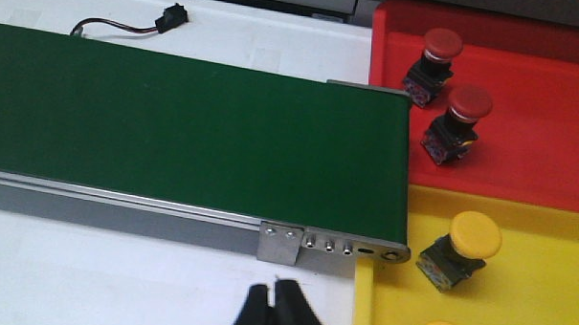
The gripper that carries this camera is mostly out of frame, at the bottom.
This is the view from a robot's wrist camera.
Input: Estimate how far the rounded button at (441, 41) sits to the left or right of the gripper tips. Answer in cm. Count right as positive.
Output: 15.8
Input: Report fingertip-to-red tray at (523, 159) range. Answer in cm.
Output: 45.0
Input: Compute the distance along the gripper's forward axis from the finger tips to the yellow tray at (516, 307). Answer in cm.
Output: 24.5
Input: Need to know: does aligning with the yellow tray at (516, 307) require a leftward move of the jaws?
Output: no
Input: 17 centimeters forward along the gripper axis — would that still leave it short of the rounded button at (441, 41)?
Output: yes
